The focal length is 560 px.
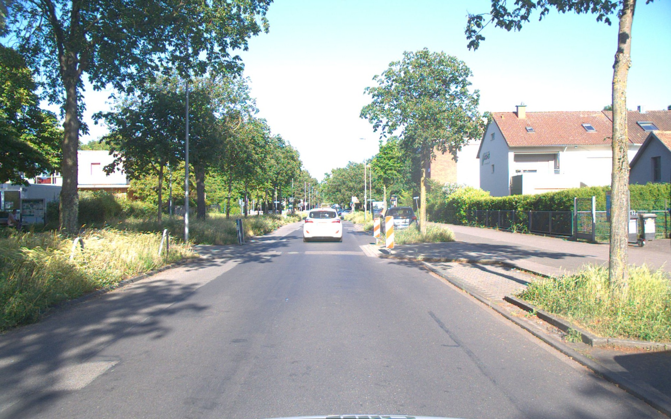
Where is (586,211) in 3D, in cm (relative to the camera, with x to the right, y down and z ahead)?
(981, 19, 2256)

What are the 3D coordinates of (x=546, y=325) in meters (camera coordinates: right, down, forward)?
(2.73, 1.51, 7.52)

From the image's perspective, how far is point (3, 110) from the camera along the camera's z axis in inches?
997

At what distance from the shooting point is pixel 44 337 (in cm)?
689

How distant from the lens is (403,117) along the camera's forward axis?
2346cm

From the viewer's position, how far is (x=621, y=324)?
6.81 m

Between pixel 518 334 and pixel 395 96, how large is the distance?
1763 centimetres

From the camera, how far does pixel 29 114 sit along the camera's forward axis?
2786cm

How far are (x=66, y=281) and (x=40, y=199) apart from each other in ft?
88.0

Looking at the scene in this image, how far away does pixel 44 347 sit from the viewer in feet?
21.1

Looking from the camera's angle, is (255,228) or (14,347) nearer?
(14,347)

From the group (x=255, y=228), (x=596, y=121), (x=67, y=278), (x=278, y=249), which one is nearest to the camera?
(x=67, y=278)

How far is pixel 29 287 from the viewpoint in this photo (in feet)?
26.6

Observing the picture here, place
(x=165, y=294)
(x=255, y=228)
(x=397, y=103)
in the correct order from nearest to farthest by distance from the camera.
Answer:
(x=165, y=294)
(x=397, y=103)
(x=255, y=228)

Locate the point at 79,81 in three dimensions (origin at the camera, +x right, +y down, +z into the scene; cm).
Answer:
(-737, -335, 1591)

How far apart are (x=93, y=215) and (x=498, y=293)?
34.6 meters

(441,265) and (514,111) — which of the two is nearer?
(441,265)

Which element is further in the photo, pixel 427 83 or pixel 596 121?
pixel 596 121

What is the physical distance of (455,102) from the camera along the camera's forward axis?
25696 millimetres

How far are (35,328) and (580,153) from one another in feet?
145

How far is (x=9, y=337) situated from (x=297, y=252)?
1288cm

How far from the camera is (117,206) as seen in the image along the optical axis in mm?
42801

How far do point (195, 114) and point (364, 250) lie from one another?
967 centimetres
